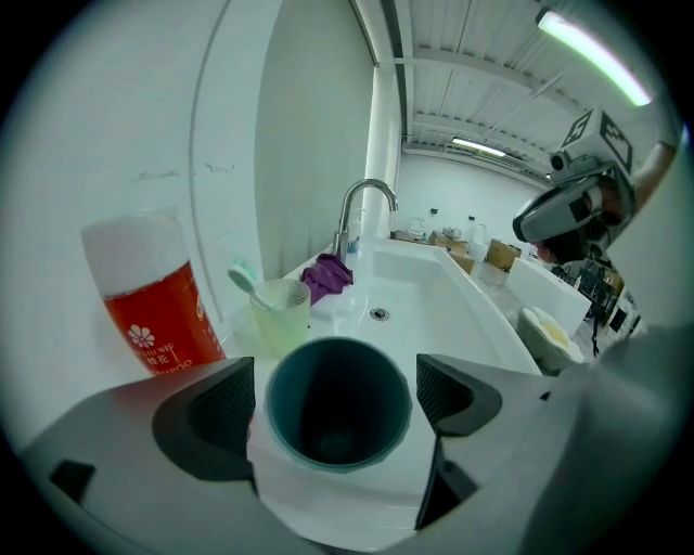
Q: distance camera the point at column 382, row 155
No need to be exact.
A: around 139 centimetres
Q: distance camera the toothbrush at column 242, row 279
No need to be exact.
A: around 11 centimetres
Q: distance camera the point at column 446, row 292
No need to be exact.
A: around 52 centimetres
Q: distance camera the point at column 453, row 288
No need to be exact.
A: around 48 centimetres
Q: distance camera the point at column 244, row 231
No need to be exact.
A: around 20 centimetres
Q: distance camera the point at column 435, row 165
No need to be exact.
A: around 357 centimetres
